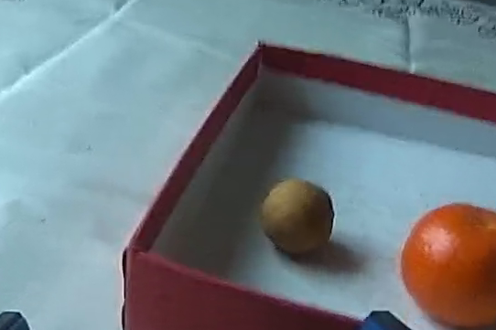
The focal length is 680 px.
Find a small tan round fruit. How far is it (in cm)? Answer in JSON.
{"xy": [296, 216], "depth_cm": 23.3}
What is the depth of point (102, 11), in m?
0.463
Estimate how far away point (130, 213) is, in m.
0.258
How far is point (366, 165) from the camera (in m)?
0.305
